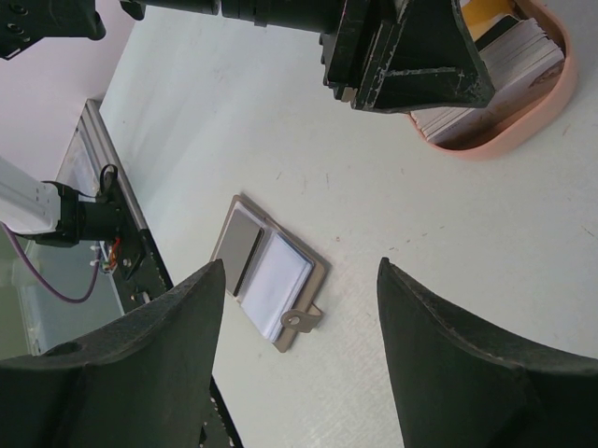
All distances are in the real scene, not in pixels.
As the crow flies, the point at (546, 172) to the point at (49, 225) is 57.0 centimeters.
The estimated distance from the point at (18, 40) to the point at (76, 283) is 70.7 centimeters.
From where the picture was taken, the point at (546, 172) is about 26.5 centimeters away.
Seen from the camera, the point at (76, 283) lies at a depth of 78.9 centimeters.
The point at (254, 129) is at a depth of 46.6 centimeters.
